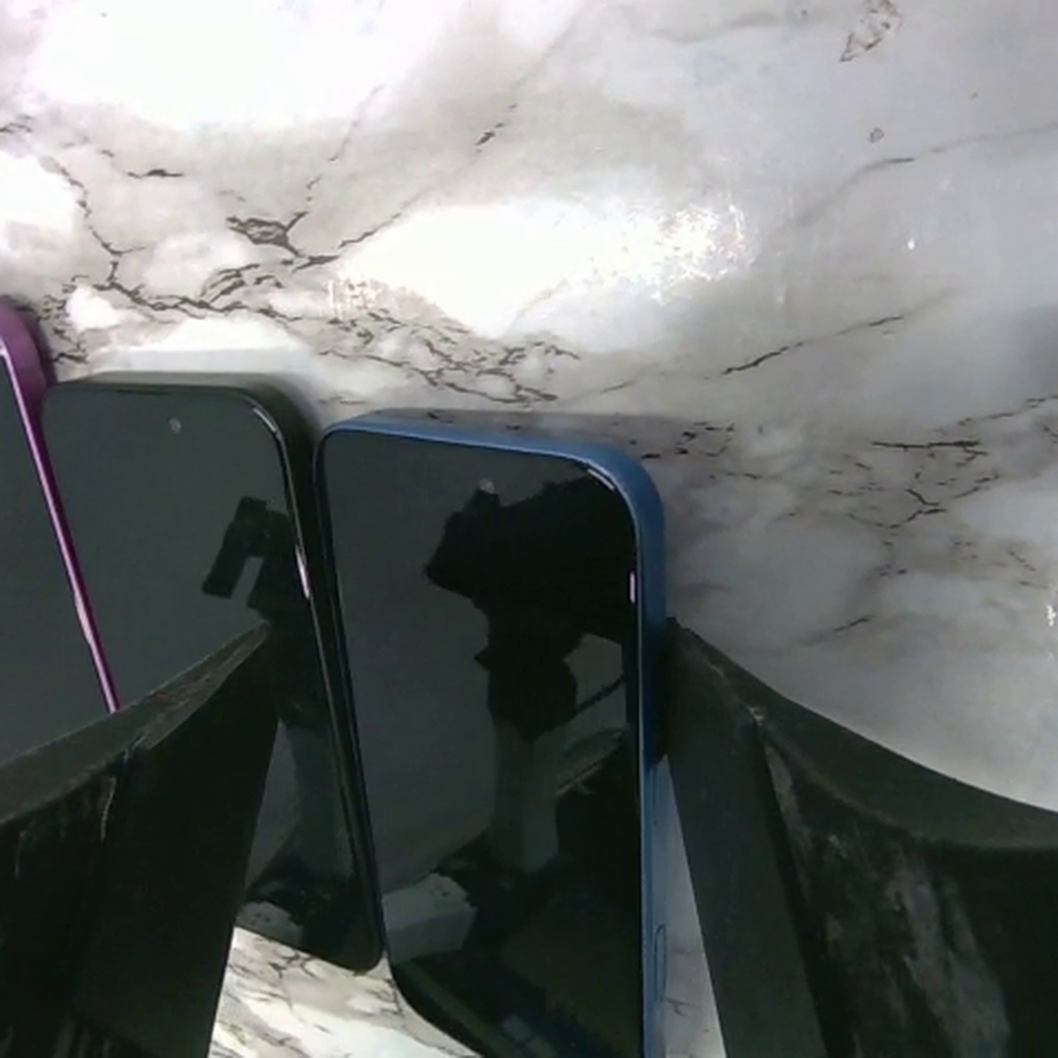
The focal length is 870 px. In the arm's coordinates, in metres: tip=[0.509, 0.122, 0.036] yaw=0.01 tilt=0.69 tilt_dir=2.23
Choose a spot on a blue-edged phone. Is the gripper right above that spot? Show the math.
Blue-edged phone: at (488, 728)
Where the gripper would land: (486, 633)
Error right in the image ~ -0.001 m
Error up in the image ~ -0.021 m
Image right, in the arm's axes = (cos(yaw), sin(yaw)) = (cos(0.01), sin(0.01)) = (1.000, 0.010)
Image up, in the arm's axes = (-sin(yaw), cos(yaw)) = (-0.010, 1.000)
Move = error right * image right + error up * image up = -0.001 * (1.000, 0.010) + (-0.021) * (-0.010, 1.000) = (-0.001, -0.021) m
New position = tip + move = (0.509, 0.122) + (-0.001, -0.021) = (0.508, 0.101) m
Length of the move = sqrt((-0.001)**2 + (-0.021)**2) = 0.021 m
Lined up (within 0.02 m)? 0.021 >= 0.02, so no
